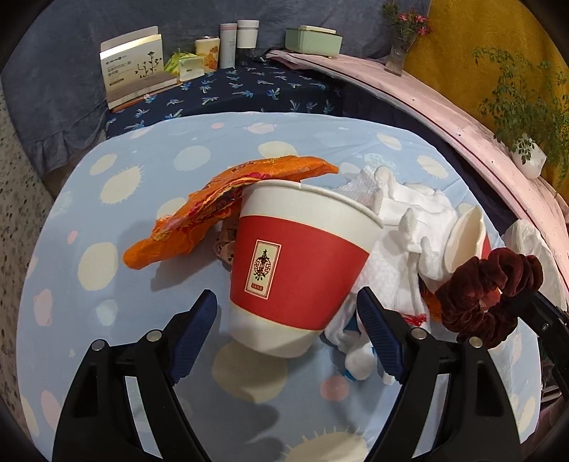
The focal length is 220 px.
**Question:** Does the camera see the upright cup seen at [299, 263] from a shorter distance than the spot at pixel [99, 262]?
**Answer:** Yes

**Question:** what is distance of the spot at pixel [242, 331] to the camera
**Answer:** 10.3 centimetres

**Question:** Report the depth value at the spot at pixel [121, 321].
**Answer:** 12.0 centimetres

**Question:** I wonder if the spot at pixel [317, 289] is further away from the camera than the spot at pixel [191, 61].
**Answer:** No

**Question:** Range to the spot at pixel [441, 293]?
**Answer:** 11.1 centimetres

**Question:** What's the distance from my viewpoint to the spot at pixel [300, 404]?
**Answer:** 10.6 centimetres

